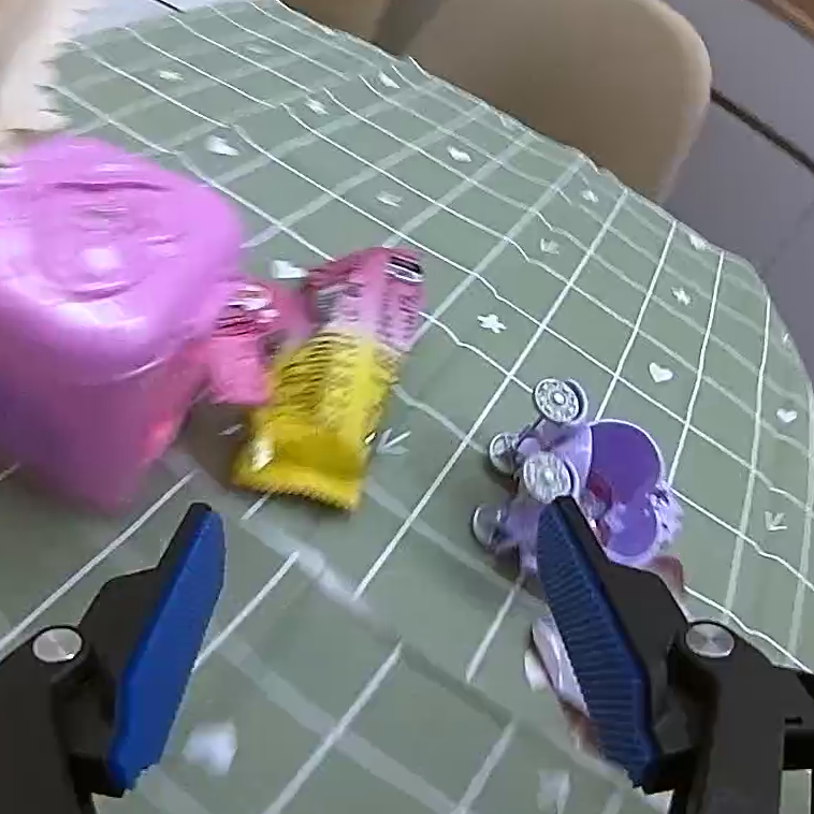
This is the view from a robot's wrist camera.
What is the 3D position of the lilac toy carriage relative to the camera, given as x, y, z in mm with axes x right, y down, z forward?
(93, 52, 251)
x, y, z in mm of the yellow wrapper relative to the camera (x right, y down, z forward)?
(-21, 24, 235)
